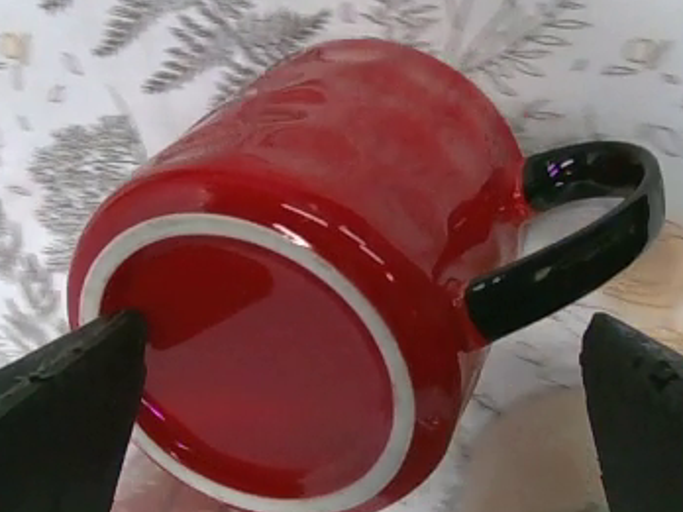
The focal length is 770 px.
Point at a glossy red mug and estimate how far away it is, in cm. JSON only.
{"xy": [313, 252], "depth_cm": 12.2}
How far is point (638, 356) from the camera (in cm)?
12.0
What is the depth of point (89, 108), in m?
0.231
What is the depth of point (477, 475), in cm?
23.0
